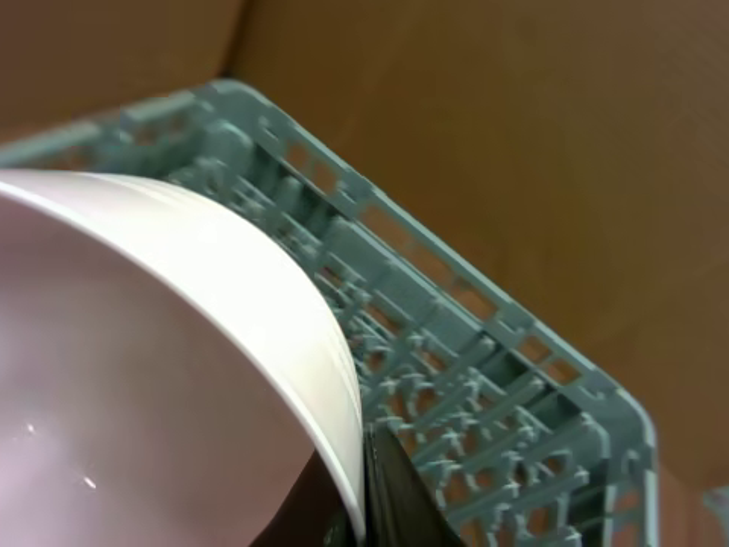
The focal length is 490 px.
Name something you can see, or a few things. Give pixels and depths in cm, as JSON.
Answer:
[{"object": "white bowl", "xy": [105, 350], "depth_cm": 13.2}]

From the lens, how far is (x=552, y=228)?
1.731 ft

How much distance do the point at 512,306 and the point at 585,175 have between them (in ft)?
0.508

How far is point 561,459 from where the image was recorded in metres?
0.428

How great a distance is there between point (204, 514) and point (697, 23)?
0.478 m

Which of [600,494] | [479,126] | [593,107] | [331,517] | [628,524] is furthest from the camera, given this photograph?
[479,126]

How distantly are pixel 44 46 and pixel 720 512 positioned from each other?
0.839m

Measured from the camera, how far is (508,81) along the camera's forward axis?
0.483 m

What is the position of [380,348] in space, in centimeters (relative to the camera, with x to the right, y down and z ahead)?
(1.4, 6.6, 43.5)

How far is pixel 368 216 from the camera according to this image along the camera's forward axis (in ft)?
1.527

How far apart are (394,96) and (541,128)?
16.5 cm

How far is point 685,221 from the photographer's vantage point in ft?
1.498

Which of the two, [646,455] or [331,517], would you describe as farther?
[646,455]

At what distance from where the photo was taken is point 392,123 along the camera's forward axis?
1.869 feet

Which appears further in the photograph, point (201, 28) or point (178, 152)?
point (201, 28)

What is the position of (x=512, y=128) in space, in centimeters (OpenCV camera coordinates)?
(15.0, -14.8, 50.2)

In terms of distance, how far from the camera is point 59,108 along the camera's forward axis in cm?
45.7

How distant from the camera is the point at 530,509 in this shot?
386mm
